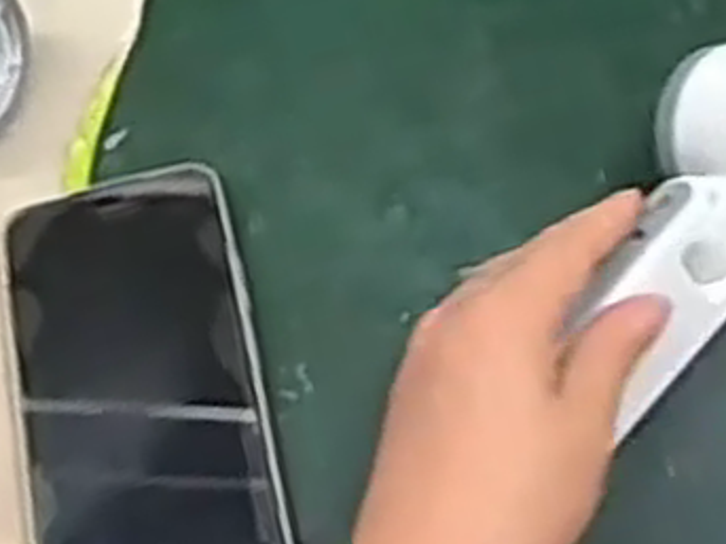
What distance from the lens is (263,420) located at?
1.622 ft

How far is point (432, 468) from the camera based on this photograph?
1.283 ft

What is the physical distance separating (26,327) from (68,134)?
0.077m

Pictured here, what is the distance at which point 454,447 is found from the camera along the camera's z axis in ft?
1.279

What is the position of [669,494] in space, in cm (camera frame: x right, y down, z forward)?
(9.5, 6.9, 46.8)

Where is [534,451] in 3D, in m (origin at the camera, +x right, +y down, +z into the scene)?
(0.044, 0.046, 0.393)

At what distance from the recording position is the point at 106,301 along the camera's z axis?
0.519 m

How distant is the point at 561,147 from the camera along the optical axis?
0.530 m

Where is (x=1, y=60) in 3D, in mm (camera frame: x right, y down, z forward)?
(-127, -76, 556)

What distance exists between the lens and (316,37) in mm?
564

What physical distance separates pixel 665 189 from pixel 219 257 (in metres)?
0.155

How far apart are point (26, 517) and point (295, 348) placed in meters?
0.096

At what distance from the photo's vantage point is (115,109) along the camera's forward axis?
0.565 meters

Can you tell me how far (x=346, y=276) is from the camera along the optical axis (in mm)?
523

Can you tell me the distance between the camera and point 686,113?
47.1 cm

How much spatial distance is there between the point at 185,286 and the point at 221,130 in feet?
0.229

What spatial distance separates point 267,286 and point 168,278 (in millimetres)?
33

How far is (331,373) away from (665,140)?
134mm
